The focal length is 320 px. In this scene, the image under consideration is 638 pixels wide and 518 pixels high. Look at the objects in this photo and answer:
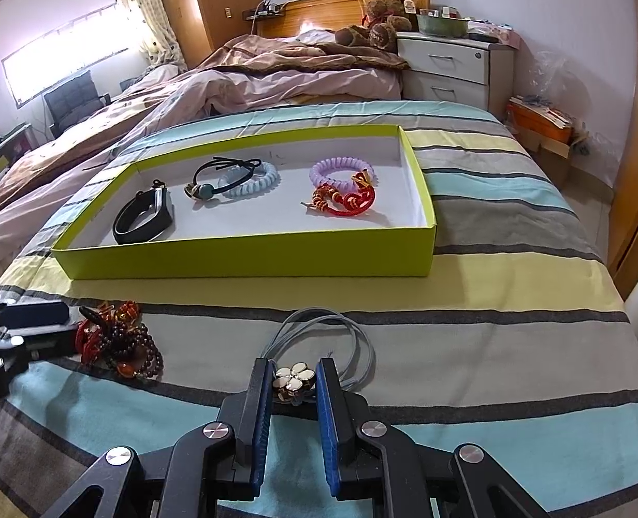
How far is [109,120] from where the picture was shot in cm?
111.8

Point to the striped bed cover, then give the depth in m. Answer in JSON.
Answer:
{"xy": [475, 366], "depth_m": 0.127}

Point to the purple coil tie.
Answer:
[343, 163]

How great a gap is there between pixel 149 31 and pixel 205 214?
9.848ft

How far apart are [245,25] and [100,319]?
8.676ft

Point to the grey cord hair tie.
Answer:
(335,340)

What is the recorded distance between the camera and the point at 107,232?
253mm

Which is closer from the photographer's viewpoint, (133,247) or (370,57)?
(133,247)

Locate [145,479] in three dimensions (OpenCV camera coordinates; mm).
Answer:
(-41, 52, 54)

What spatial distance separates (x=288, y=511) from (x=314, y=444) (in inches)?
1.16

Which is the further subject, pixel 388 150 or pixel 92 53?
pixel 92 53

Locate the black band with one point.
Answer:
[143,219]

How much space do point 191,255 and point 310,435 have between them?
0.12 m

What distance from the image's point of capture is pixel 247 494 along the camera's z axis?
0.06 m

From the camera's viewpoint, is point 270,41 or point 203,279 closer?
point 203,279

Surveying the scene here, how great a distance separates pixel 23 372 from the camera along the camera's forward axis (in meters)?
0.11

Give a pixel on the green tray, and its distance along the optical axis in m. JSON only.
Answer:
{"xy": [252, 257], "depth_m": 0.171}

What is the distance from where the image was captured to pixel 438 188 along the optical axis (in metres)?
0.23

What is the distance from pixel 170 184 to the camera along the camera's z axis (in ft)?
0.97

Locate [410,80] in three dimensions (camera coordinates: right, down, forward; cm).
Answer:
(39.0, -74.5, 114.0)

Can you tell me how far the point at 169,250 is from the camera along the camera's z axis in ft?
0.56

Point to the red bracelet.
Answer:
[345,201]

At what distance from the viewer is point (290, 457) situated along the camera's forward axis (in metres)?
0.11
